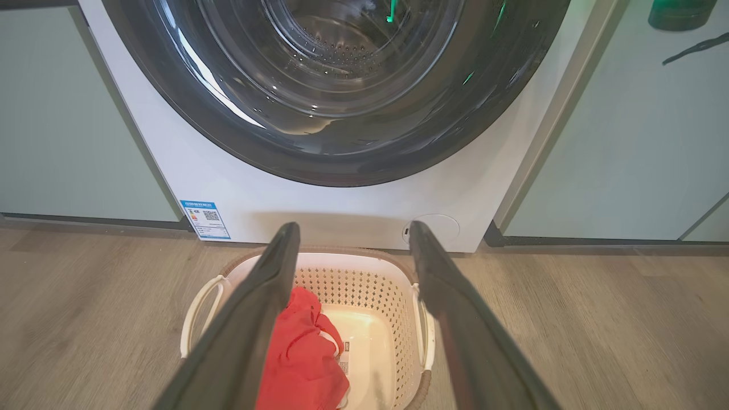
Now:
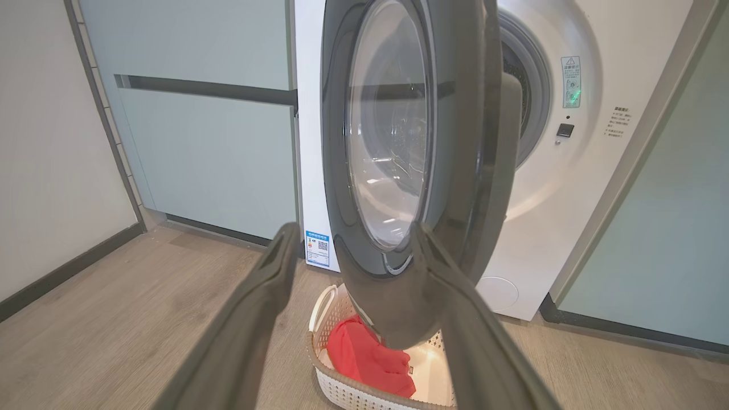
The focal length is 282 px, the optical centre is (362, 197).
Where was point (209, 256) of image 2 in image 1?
[67, 257]
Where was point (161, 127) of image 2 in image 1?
out of view
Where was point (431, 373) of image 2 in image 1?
[371, 344]
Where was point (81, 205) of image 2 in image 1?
out of view
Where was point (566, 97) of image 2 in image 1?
out of view
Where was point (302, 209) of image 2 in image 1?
[160, 172]
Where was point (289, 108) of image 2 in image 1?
[69, 10]
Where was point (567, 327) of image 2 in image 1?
[512, 248]
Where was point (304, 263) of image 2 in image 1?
[199, 241]
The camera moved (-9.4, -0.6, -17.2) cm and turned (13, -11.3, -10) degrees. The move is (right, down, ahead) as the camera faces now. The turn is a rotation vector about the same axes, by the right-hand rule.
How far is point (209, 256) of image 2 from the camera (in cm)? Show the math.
In image 1: (67, 257)
Lens distortion: too large to triangulate
Estimated depth ≈ 86.8 cm
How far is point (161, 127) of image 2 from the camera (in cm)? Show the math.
In image 1: out of view, so can't triangulate
Estimated depth ≈ 73.8 cm
